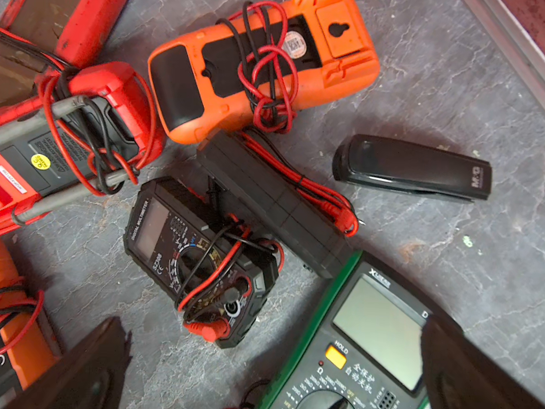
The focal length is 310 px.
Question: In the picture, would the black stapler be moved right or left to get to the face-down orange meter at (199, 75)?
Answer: left

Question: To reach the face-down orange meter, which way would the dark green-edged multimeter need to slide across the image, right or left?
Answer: left

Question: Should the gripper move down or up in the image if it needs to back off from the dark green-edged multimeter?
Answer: up

